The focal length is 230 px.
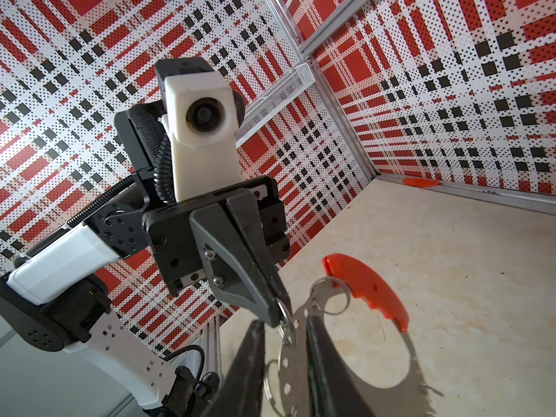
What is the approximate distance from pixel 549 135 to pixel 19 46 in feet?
3.59

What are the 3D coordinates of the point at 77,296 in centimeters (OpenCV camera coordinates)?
(-30.0, 12.3, 36.2)

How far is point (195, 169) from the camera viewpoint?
6.24 inches

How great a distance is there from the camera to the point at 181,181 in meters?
0.16

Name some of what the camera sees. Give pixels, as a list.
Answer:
- perforated metal band [290,371]
- red segment [369,289]

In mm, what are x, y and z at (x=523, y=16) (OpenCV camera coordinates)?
(332, -244, 302)

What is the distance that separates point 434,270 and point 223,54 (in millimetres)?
735

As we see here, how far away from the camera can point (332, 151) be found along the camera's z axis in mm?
824

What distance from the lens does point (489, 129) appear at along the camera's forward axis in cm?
44.2

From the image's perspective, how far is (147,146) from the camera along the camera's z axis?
216mm

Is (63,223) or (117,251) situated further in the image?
(63,223)

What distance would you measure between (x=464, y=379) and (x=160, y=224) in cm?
42.1

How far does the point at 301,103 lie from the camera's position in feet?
2.50

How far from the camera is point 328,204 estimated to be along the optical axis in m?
0.86

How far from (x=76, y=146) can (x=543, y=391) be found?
977 millimetres

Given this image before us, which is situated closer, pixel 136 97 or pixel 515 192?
pixel 515 192

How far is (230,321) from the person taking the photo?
0.75 meters

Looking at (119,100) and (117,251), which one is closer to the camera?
(117,251)
